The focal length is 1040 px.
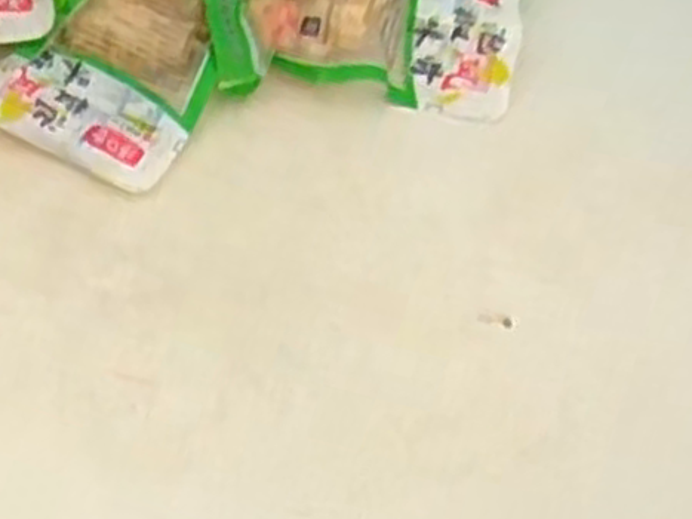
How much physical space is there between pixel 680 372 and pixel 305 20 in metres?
0.190

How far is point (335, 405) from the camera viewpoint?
1.141 ft

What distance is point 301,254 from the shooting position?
38.2 centimetres

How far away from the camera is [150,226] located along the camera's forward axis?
0.379m

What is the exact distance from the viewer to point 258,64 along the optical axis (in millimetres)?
416

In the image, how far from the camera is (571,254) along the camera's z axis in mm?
405

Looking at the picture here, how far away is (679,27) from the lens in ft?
1.594

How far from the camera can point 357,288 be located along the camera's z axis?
0.378 metres

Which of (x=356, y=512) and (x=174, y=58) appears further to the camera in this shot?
(x=174, y=58)

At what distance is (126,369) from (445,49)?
188 millimetres

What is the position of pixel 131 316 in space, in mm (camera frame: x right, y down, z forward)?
(-74, 20, 356)

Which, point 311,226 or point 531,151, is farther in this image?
point 531,151

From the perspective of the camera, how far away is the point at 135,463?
1.069ft

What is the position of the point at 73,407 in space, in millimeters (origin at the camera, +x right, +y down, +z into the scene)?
(-90, 49, 334)

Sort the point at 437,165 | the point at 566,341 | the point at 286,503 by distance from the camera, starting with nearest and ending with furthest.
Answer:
1. the point at 286,503
2. the point at 566,341
3. the point at 437,165

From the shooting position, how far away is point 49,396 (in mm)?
335

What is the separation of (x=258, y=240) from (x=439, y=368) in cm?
7.9

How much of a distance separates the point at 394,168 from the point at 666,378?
12.3 cm

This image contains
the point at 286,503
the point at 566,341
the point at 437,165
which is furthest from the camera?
the point at 437,165

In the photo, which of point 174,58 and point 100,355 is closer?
point 100,355

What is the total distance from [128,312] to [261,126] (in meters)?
0.100

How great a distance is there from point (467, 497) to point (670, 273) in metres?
0.125

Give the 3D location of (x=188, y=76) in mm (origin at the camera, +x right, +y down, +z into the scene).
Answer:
(-62, -71, 409)
